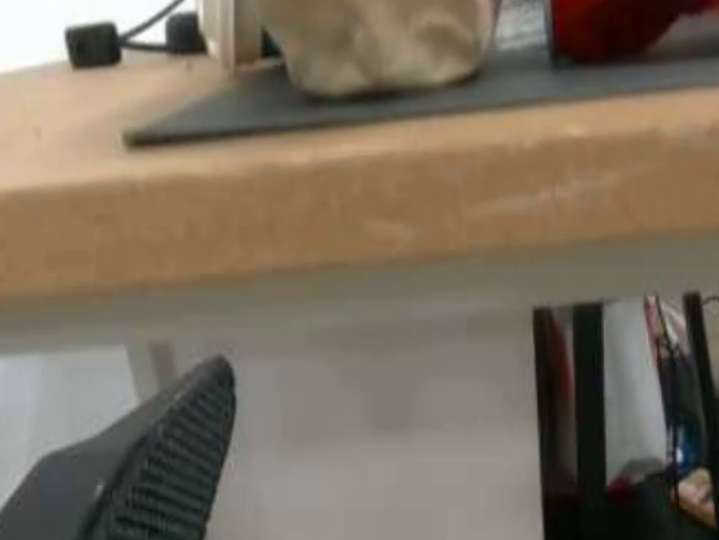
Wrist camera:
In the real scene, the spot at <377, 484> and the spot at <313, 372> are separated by 140 mm, point to point.
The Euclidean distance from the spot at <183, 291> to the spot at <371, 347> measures 706 mm.
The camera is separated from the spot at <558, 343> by 1118 mm.
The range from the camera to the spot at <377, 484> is 936 mm.
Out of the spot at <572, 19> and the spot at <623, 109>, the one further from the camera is the spot at <572, 19>.
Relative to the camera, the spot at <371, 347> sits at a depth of 895 mm.
